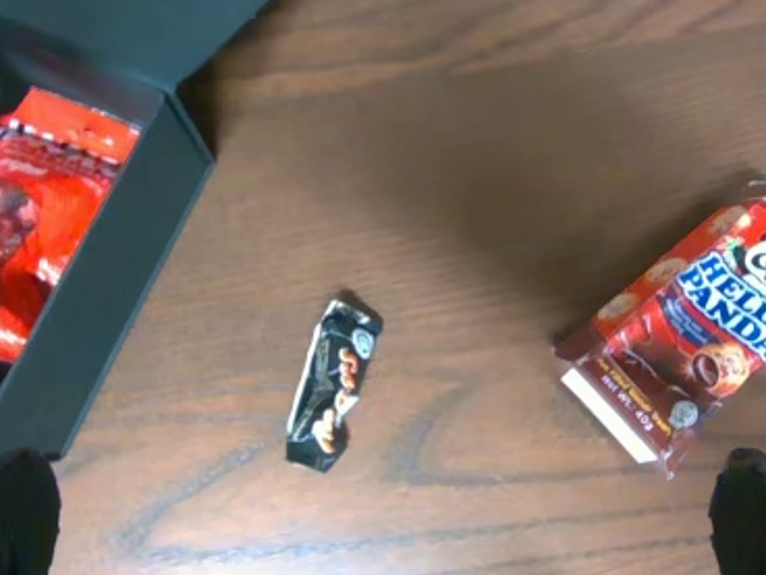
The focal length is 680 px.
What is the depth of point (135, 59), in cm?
31.0
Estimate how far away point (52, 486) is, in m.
0.096
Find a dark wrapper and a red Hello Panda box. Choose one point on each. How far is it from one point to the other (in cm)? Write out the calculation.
Dark wrapper: pixel (337, 380), depth ≈ 32.7 cm
Red Hello Panda box: pixel (721, 322), depth ≈ 31.0 cm
Gap in the image plane ≈ 18.1 cm
Depth gap = 32.7 - 31.0 = 1.7 cm
Total distance = sqrt(gap in the image plane^2 + depth gap^2) = sqrt(18.1^2 + 1.7^2) = 18.2 cm
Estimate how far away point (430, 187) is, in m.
0.379
